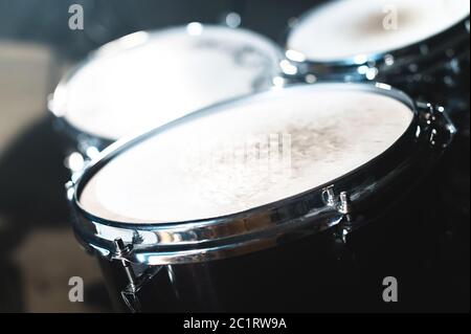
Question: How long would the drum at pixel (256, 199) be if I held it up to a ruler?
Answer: I'd put the drum at pixel (256, 199) at 15.9 inches.

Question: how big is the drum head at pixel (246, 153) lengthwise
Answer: I'd put the drum head at pixel (246, 153) at 15.6 inches.

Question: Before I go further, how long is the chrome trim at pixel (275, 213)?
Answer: Estimated 15.4 inches.

